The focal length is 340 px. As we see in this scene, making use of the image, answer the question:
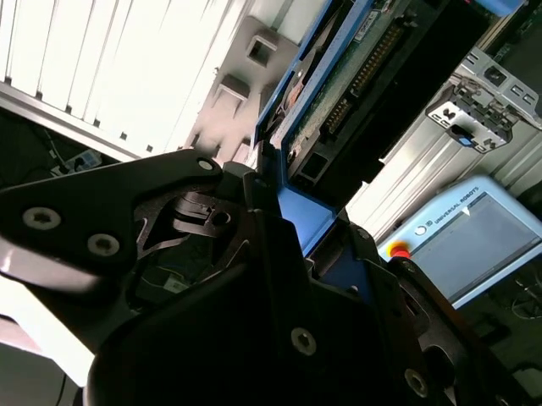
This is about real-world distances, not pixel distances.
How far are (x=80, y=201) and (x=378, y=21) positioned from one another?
0.363 feet

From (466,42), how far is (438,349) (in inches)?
3.82

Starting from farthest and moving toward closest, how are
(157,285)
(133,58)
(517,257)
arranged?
(157,285), (517,257), (133,58)

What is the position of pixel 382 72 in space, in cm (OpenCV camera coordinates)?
(3.9, -4.4, 11.4)

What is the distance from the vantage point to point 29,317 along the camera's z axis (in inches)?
2.66

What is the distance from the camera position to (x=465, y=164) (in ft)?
1.68

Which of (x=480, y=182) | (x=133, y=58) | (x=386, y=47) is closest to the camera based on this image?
(x=386, y=47)

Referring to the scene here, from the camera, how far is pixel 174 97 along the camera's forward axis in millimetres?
457

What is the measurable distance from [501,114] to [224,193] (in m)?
0.36

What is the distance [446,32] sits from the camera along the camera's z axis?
0.343 ft

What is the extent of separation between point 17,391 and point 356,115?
1.14 meters

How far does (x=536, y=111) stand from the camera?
0.966 feet

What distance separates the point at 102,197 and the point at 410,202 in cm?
54.1

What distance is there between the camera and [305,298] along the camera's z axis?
77 millimetres

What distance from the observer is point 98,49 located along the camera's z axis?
42.4 centimetres

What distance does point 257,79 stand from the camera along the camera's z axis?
0.44 m

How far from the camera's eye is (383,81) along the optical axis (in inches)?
4.52

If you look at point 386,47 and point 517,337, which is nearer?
point 386,47

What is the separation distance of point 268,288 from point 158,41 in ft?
1.42

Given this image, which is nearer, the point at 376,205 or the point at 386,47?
the point at 386,47

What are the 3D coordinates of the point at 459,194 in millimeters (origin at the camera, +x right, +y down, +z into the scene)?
(283, -11, 498)

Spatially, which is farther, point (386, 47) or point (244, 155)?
point (244, 155)

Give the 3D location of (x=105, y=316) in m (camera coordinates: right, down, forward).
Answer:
(-0.033, 0.023, 0.067)
